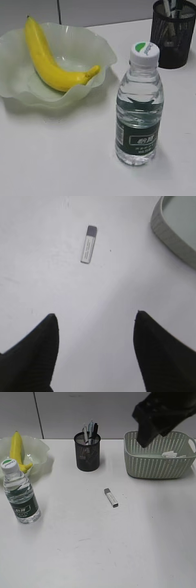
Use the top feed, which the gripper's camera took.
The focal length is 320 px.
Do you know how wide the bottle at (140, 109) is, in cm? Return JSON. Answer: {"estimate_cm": 5.7}
